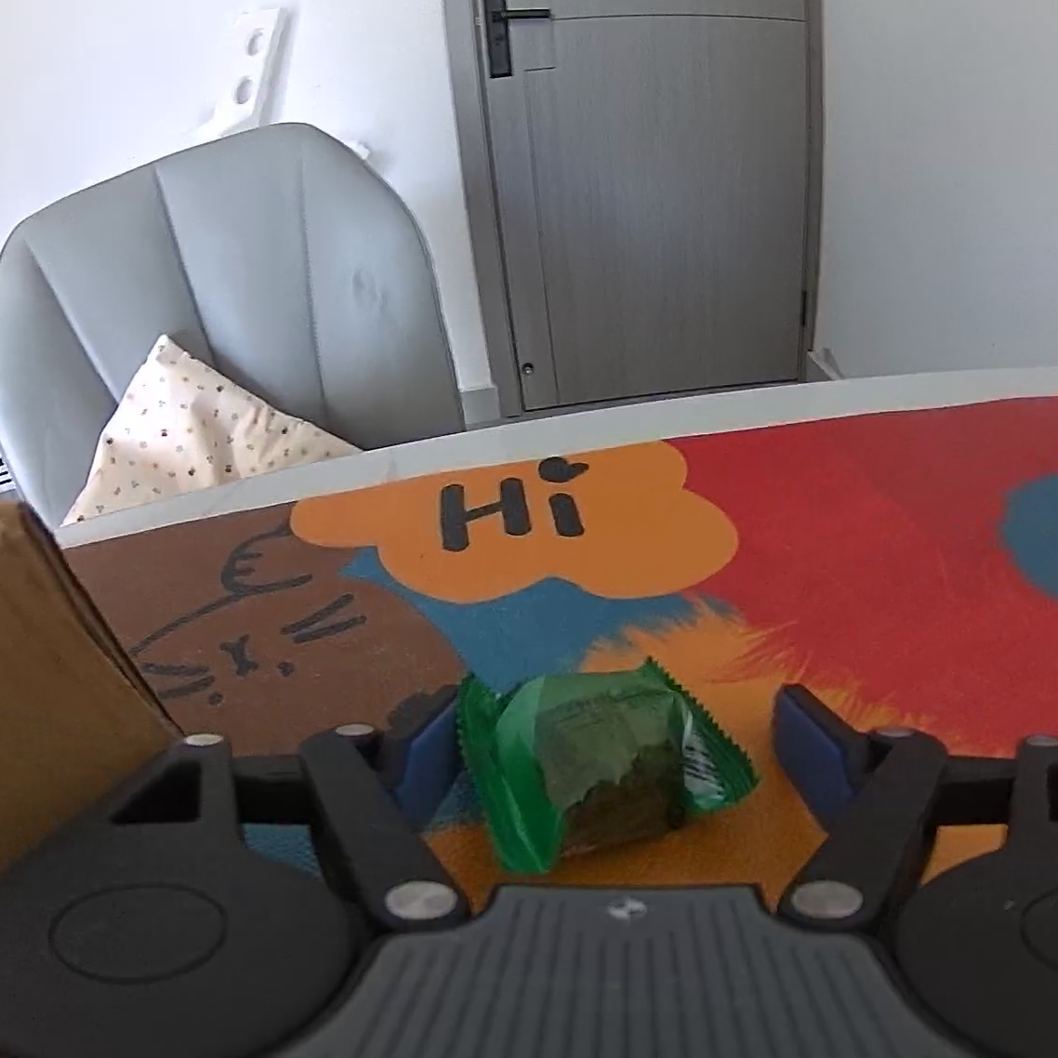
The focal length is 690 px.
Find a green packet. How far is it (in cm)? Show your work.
Position in the image: (615, 757)
Edge pixels: (475, 784), (704, 709)
Size in the image = sqrt((704 - 475)**2 + (784 - 709)**2) = 241 px
Real size ~ 4.5 cm
Distance = focal length * real size / size in the image = 690 * 4.5 / 241 = 12.9 cm
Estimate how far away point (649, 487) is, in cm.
24.3
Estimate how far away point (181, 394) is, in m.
0.519
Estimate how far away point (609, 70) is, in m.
1.289
